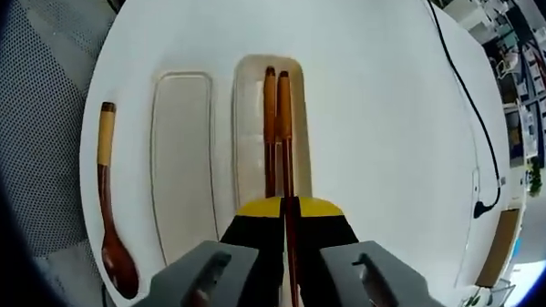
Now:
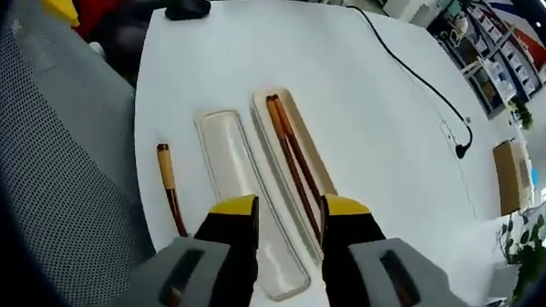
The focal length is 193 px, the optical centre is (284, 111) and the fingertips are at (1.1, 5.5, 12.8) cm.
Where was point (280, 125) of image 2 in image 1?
[274, 110]
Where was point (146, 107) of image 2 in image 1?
[113, 48]
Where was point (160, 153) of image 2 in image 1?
[104, 114]
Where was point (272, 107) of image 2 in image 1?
[270, 84]
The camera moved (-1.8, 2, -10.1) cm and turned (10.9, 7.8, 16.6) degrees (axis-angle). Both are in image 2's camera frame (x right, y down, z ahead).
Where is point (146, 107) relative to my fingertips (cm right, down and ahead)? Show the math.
Match in image 1: (113, 48)
Lens distortion: too large to triangulate
Estimated depth ≈ 21.5 cm
Right of the camera ≈ -19.0 cm
Down from the camera ≈ -0.5 cm
Offset = (right, down, depth) - fingertips = (-19.0, -0.5, 21.5) - (1.1, 5.5, 12.8) = (-20.1, -6.0, 8.7) cm
Between the fingers? no
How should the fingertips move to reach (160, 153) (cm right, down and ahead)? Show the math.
Match in image 1: (104, 114)
Lens distortion: too large to triangulate
Estimated depth ≈ 18.6 cm
Right of the camera ≈ -14.3 cm
Down from the camera ≈ 4.9 cm
Offset = (right, down, depth) - fingertips = (-14.3, 4.9, 18.6) - (1.1, 5.5, 12.8) = (-15.4, -0.6, 5.8) cm
Between the fingers? no
